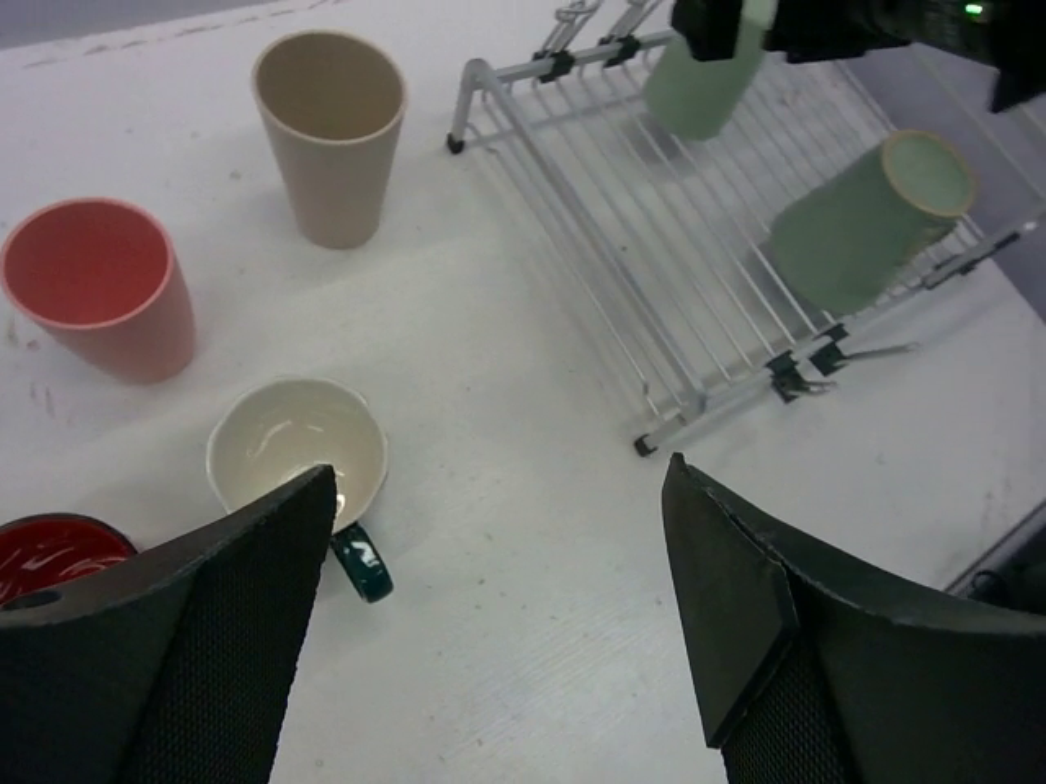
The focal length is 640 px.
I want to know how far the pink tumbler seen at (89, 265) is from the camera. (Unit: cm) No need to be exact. About 36 cm
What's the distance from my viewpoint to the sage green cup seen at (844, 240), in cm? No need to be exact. About 46 cm
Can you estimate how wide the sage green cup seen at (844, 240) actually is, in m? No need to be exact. About 0.08 m
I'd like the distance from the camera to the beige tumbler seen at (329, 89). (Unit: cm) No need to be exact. About 41 cm
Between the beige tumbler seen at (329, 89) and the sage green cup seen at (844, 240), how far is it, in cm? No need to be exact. About 37 cm
